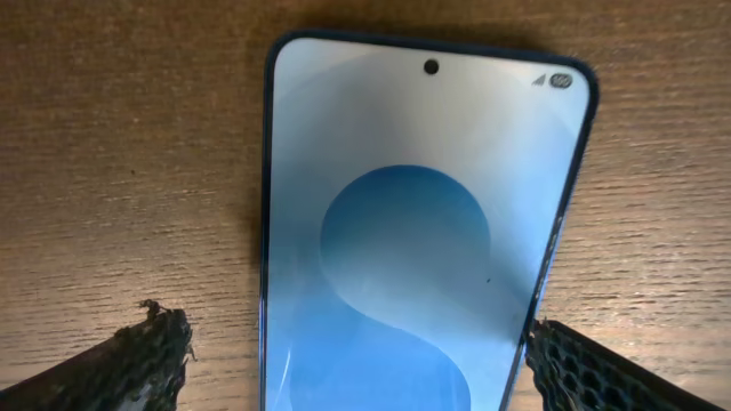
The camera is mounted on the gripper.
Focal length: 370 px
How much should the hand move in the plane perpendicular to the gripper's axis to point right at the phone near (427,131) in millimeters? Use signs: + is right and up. [15, 49]
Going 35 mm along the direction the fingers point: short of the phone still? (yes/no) No.
